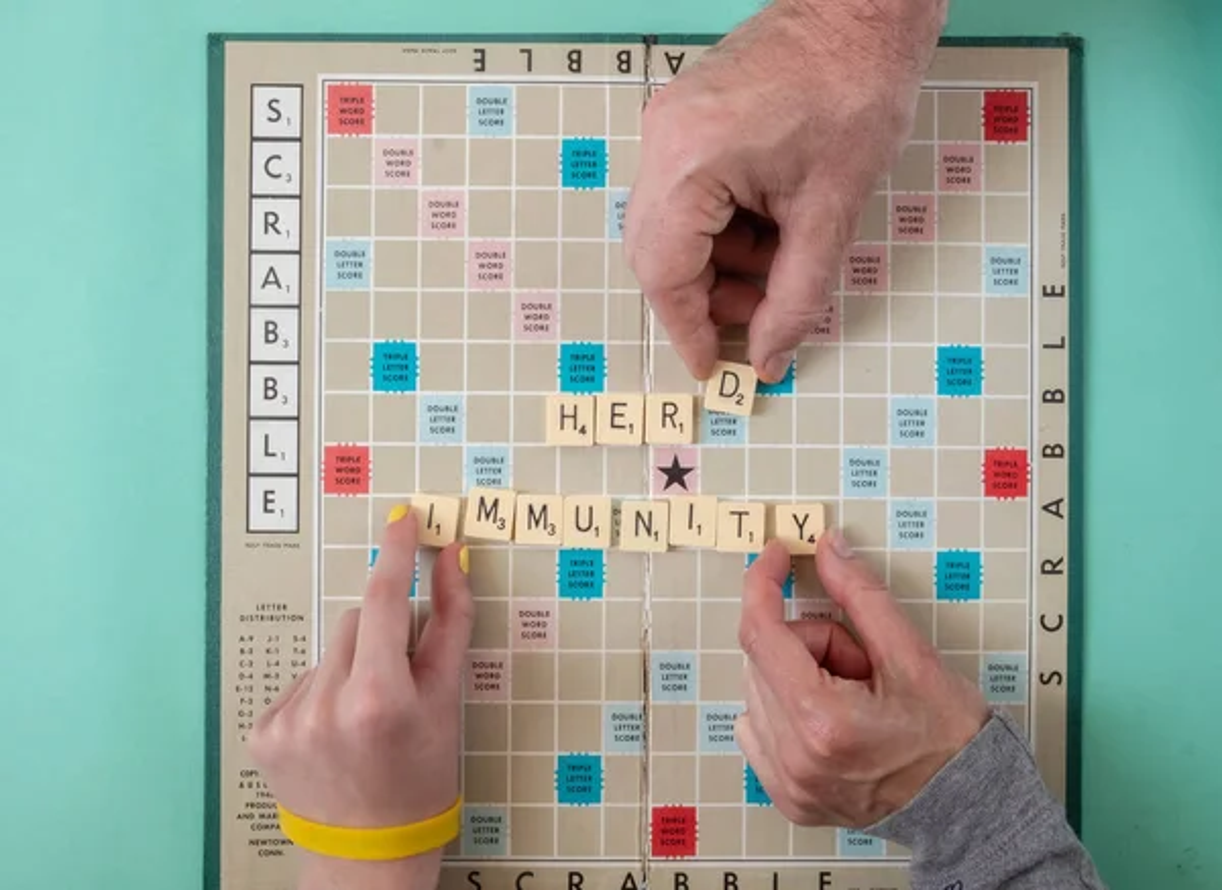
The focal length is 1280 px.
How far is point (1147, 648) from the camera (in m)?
0.544
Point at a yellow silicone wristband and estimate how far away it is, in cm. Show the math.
Location: (373, 838)
Edges: (288, 838), (461, 829)
Apparent size = √((461 − 288)² + (838 − 829)²) = 173 px
True size ≈ 6.7 cm
Distance = focal length × true size / apparent size = 1280 × 6.7 / 173 = 49.6 cm
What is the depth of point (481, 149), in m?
0.535
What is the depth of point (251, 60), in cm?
53.6
